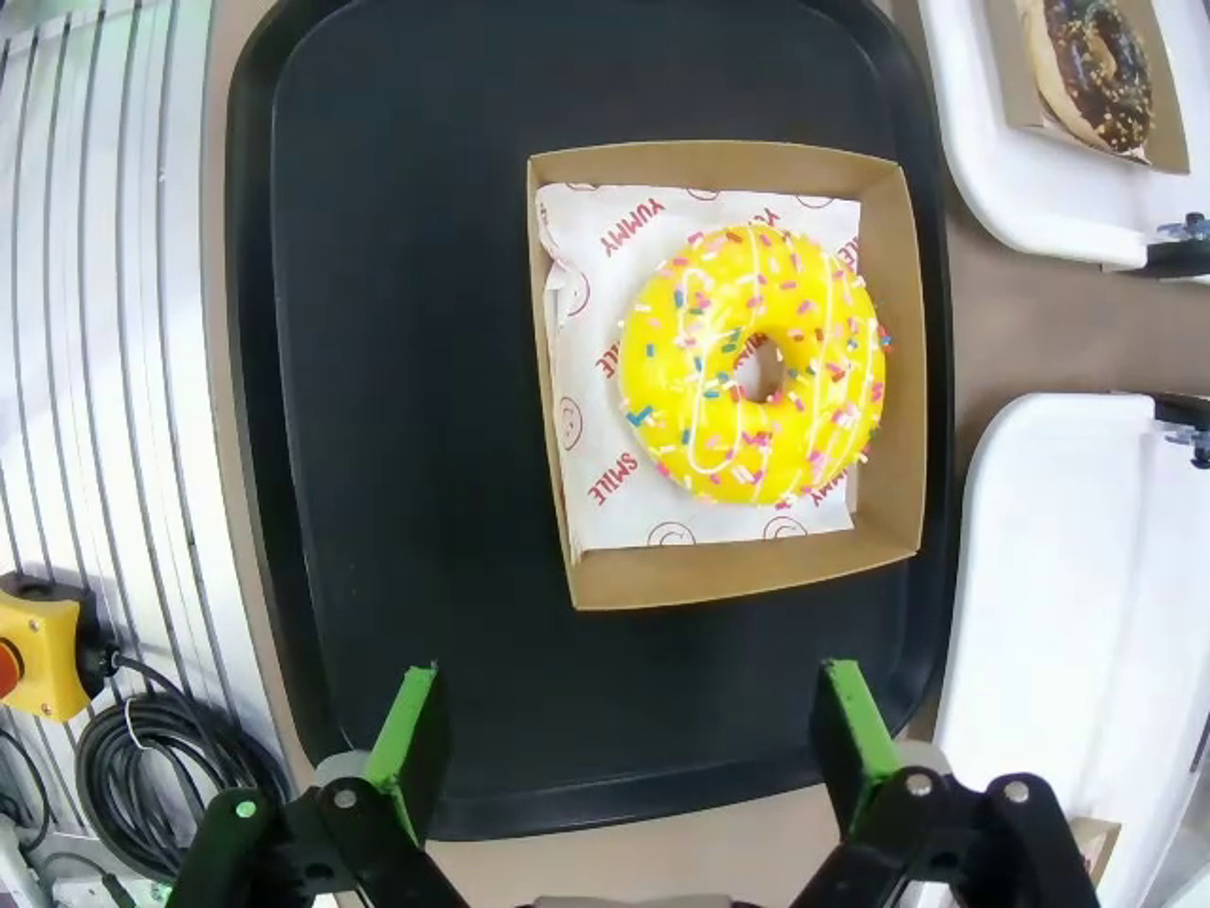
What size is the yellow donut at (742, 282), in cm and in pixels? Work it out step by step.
Real span: about 9.0 cm
Edges: (743, 501), (762, 226)
Apparent span = sqrt((762 - 743)^2 + (501 - 226)^2) = 276 px
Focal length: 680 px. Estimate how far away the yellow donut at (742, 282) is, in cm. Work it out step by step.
Depth = focal length * real span / apparent span = 680 * 9.0 / 276 = 22.2 cm
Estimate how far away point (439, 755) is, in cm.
12.5
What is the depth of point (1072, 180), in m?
0.248
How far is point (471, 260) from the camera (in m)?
0.227
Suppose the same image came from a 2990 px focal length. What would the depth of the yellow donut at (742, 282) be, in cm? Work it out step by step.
Depth = focal length * real span / apparent span = 2990 * 9.0 / 276 = 97.5 cm
